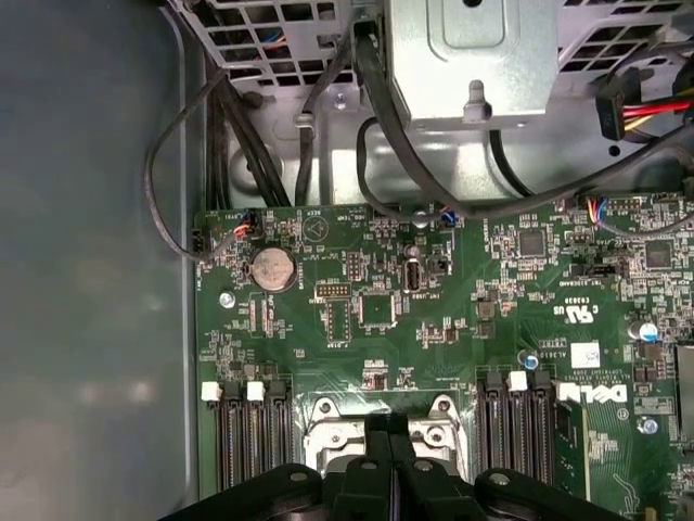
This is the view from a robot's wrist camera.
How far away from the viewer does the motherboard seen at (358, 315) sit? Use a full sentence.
The range from the camera to the motherboard seen at (358, 315) is 20.5 centimeters.

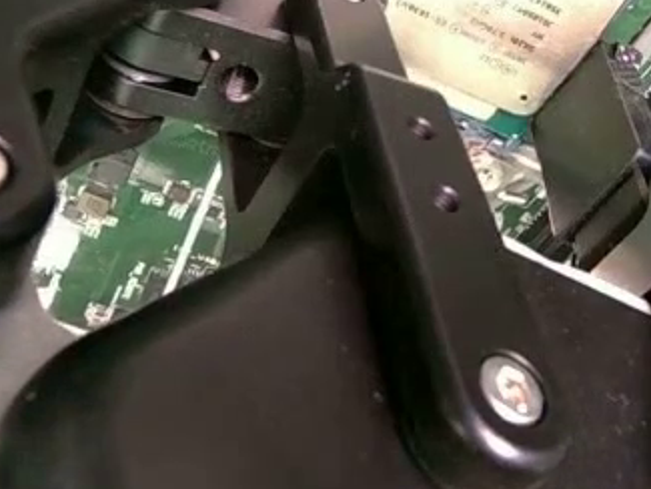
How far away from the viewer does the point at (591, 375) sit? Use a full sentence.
The range from the camera to the point at (591, 375) is 8.2 centimeters.

